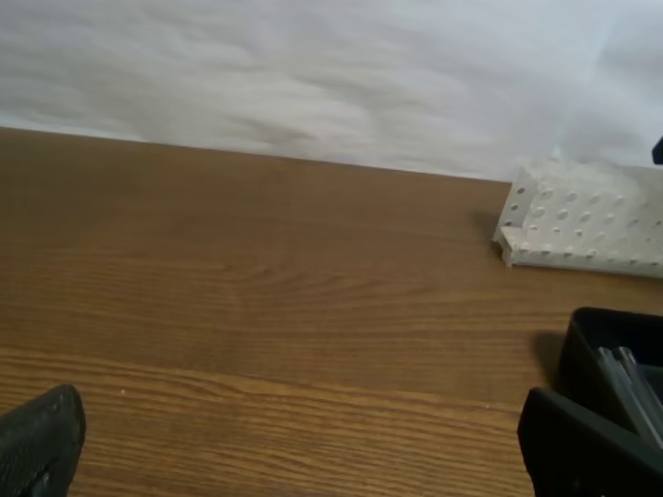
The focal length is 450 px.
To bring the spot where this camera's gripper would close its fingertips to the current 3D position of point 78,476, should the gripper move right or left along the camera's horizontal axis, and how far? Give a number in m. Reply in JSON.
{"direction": "left", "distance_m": 0.128}

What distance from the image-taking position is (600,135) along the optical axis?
59.8 cm

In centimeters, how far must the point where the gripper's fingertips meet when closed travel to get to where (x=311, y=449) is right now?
18.4

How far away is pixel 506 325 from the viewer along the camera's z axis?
378mm

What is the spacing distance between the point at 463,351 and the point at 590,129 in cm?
40.9

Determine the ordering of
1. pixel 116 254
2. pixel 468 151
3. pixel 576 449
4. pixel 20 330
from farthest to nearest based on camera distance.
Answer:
1. pixel 468 151
2. pixel 116 254
3. pixel 20 330
4. pixel 576 449

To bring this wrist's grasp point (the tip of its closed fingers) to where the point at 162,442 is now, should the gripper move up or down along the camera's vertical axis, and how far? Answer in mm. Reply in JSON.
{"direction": "down", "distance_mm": 76}

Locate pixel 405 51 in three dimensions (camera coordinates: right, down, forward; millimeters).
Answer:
(87, -236, 542)

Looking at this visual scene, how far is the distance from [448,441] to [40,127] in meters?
0.639

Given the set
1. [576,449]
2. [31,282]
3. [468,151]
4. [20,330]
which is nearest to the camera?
[576,449]

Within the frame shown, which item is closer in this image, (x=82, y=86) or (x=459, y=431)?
(x=459, y=431)

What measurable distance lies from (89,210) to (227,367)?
258 millimetres

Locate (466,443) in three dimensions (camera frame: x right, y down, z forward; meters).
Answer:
(0.082, 0.120, 0.279)

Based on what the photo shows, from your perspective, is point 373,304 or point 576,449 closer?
point 576,449

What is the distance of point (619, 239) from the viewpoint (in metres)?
0.459

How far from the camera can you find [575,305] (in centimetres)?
41.3

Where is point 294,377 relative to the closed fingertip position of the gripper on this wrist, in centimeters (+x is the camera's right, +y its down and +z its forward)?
(-1.8, 5.2, 20.7)

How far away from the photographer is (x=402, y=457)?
264mm

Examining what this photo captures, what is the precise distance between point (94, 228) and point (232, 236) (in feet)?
0.439

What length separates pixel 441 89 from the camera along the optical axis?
0.567 m

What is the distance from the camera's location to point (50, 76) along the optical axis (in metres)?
0.554

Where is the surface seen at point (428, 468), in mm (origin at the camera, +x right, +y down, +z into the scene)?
(56, 127, 261)

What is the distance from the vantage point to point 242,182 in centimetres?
53.4

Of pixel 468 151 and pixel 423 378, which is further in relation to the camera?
pixel 468 151

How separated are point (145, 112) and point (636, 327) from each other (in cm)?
57.8

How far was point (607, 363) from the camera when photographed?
290mm

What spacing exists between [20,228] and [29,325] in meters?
0.143
